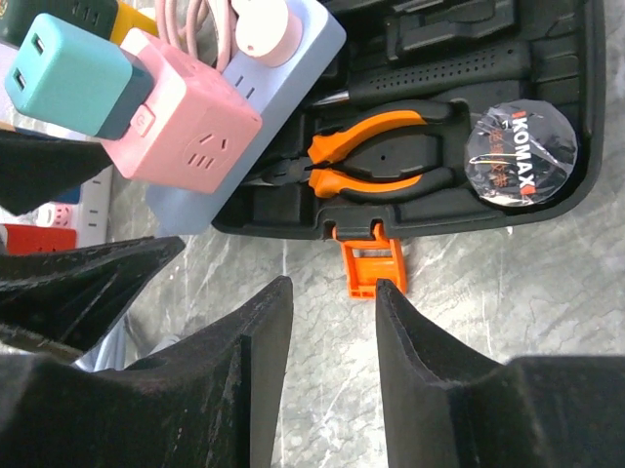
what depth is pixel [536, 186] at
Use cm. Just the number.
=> 19.2
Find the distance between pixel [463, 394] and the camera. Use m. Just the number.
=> 0.042
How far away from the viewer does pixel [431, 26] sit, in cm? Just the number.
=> 23.3
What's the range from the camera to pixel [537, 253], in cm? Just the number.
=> 21.5
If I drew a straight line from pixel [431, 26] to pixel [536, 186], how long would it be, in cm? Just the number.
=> 11.1
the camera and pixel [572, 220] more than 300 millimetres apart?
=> no
